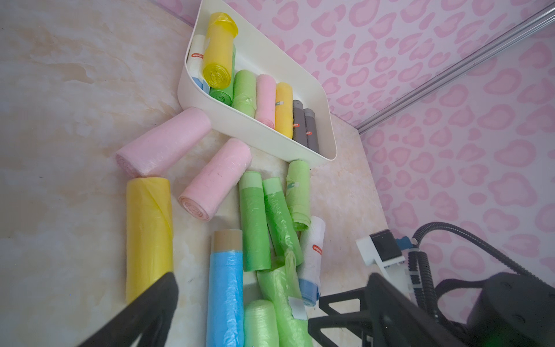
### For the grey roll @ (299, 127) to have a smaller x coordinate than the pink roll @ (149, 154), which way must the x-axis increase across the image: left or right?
Left.

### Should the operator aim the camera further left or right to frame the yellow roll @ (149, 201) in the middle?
Left.

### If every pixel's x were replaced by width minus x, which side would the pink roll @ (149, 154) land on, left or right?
Right.

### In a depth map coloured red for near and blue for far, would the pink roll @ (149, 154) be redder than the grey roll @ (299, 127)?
Yes.

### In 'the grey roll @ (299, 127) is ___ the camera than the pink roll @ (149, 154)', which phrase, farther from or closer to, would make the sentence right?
Farther from.

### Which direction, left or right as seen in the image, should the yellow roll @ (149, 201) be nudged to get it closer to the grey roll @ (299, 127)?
Right.

